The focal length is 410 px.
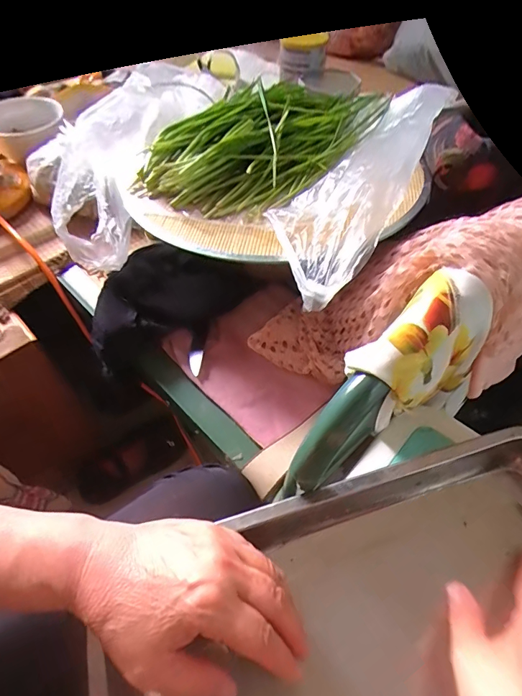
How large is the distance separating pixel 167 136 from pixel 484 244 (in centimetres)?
35.3

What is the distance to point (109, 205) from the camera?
0.54 m

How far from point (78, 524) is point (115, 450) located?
62.4cm

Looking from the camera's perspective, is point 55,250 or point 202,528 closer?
point 202,528

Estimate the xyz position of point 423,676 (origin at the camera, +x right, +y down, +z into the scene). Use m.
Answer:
(0.125, 0.253, 0.312)

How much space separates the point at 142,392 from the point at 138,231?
1.068 feet

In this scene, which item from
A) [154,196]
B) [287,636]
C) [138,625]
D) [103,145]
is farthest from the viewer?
[103,145]

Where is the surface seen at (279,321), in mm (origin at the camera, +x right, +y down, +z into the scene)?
(22, -32, 492)

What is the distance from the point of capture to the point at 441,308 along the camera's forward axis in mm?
299

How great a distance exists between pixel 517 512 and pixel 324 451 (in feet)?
0.62

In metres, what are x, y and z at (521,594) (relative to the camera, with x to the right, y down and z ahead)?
(0.180, 0.171, 0.280)

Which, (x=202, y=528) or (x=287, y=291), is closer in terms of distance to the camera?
(x=202, y=528)

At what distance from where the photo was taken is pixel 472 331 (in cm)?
30.9

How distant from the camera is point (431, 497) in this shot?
1.153 ft

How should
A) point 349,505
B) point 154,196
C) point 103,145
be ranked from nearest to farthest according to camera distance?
point 349,505, point 154,196, point 103,145

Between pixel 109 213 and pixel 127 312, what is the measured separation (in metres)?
0.15

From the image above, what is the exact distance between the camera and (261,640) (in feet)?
0.79

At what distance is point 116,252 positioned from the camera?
1.646ft

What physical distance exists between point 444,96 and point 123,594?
519 millimetres

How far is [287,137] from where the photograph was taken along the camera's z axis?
1.572ft

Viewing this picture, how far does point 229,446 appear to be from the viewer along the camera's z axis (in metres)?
0.44

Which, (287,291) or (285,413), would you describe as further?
(287,291)

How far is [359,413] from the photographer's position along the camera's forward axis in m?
0.29
